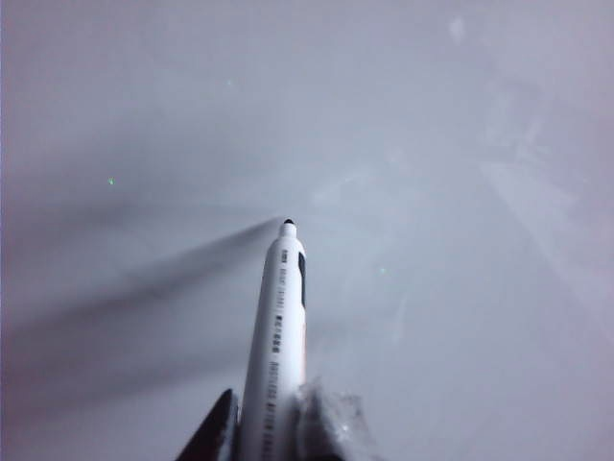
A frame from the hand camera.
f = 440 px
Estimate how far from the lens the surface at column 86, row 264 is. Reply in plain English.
The estimated depth of the surface at column 86, row 264 from the camera is 225 mm.
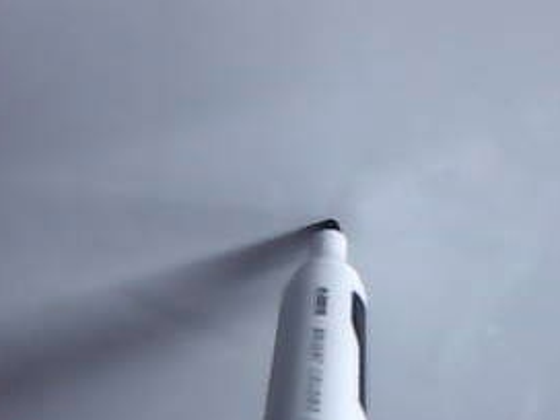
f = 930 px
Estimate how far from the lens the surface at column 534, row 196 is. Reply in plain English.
The estimated depth of the surface at column 534, row 196 from the camera is 174 mm.
